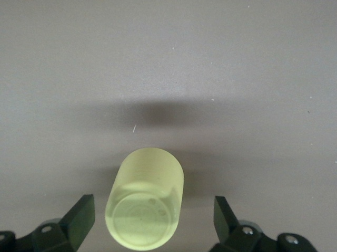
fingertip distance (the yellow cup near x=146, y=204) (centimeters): 2
